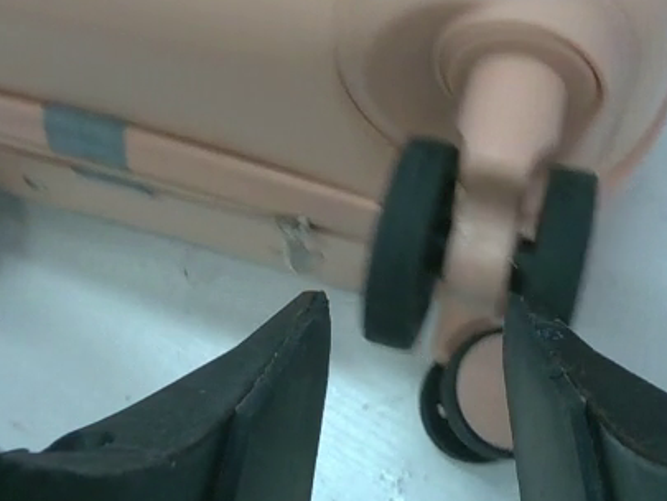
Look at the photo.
- If you stretched a string from the spot at pixel (662, 262) straight to the spot at pixel (643, 338), how long would it be? A rough figure will do.
- roughly 4 centimetres
- Find the depth of the spot at pixel (643, 338). A rough figure will do.
- roughly 34 centimetres
- What's the distance from my viewpoint to the spot at pixel (333, 472)? A rough figure will do.
- roughly 33 centimetres
- Please estimate how far the spot at pixel (289, 65) lies from the spot at pixel (190, 236). A rough figure will do.
- roughly 17 centimetres
- I want to know how far the spot at pixel (662, 262) is from the camera. A rough figure will do.
- roughly 35 centimetres
